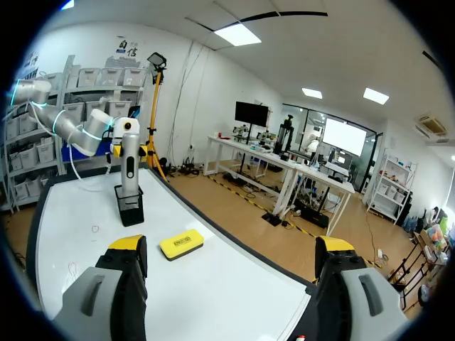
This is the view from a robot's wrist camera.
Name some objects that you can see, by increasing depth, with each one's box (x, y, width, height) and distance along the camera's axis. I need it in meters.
- yellow whiteboard eraser: [159, 229, 45, 32], 0.297 m
- black mesh pen holder: [114, 185, 30, 42], 0.335 m
- white workbench: [279, 164, 76, 72], 1.314 m
- white projection screen: [323, 118, 43, 38], 1.450 m
- white workbench: [203, 136, 93, 79], 1.677 m
- yellow tripod: [147, 72, 20, 109], 1.810 m
- black monitor: [235, 102, 33, 24], 2.362 m

